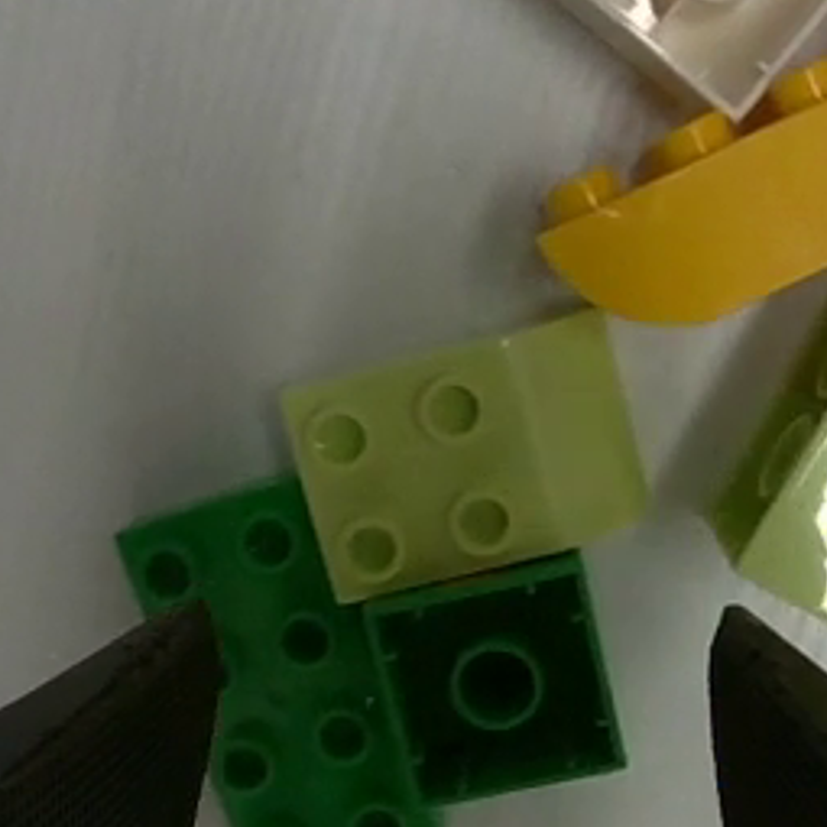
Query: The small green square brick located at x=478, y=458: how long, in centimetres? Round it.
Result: 5 centimetres
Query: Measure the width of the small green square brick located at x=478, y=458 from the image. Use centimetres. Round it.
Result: 3 centimetres
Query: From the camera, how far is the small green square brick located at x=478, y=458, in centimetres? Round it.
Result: 18 centimetres
